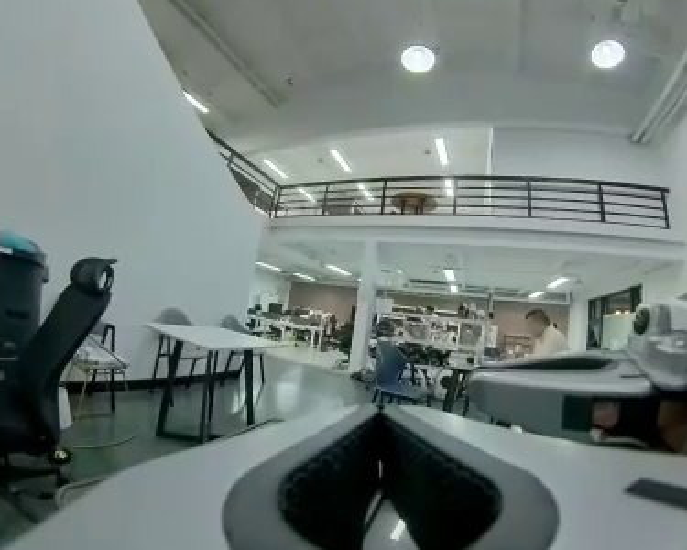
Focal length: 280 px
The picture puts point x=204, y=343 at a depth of 4.6 ft.
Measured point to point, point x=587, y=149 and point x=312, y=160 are 22.8 ft apart.
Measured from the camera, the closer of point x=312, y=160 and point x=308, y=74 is point x=308, y=74.
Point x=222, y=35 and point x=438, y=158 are 19.4 ft apart.
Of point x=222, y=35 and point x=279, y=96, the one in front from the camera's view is point x=222, y=35.
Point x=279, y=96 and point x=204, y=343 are 22.3 ft apart.
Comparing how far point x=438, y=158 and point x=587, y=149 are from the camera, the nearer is point x=587, y=149.
